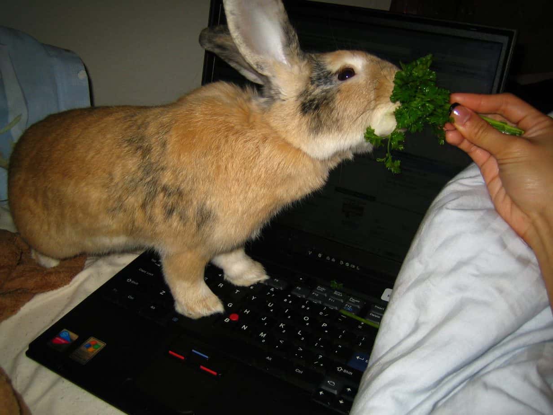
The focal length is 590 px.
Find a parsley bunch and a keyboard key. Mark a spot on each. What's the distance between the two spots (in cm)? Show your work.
Parsley bunch: pixel (414, 108), depth ≈ 42.4 cm
Keyboard key: pixel (304, 376), depth ≈ 42.4 cm
Difference in the image plane ≈ 20.8 cm
Depth difference = 42.4 - 42.4 = 0.0 cm
Distance = sqrt(difference in the image plane^2 + depth difference^2) = sqrt(20.8^2 + 0.0^2) = 20.8 cm
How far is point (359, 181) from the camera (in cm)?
53.3
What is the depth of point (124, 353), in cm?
44.0
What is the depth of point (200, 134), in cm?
46.3
